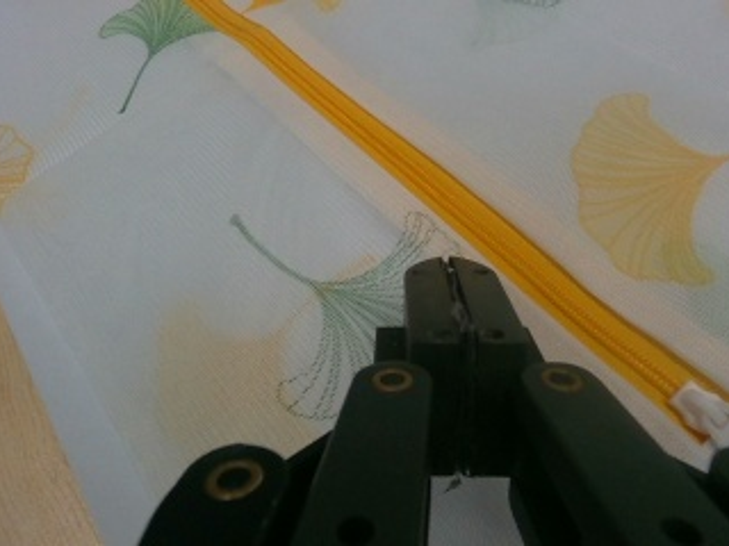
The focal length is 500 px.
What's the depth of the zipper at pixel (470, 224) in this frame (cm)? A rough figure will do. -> 12 cm or so.
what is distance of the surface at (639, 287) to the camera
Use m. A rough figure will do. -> The camera is 0.10 m from the surface at (639, 287).
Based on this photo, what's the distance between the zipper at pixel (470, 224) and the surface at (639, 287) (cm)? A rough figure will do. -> About 4 cm, straight-line.
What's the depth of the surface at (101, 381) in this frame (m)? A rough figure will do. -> Roughly 0.12 m.
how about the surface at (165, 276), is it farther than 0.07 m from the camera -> Yes.
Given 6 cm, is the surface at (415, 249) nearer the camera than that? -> No.
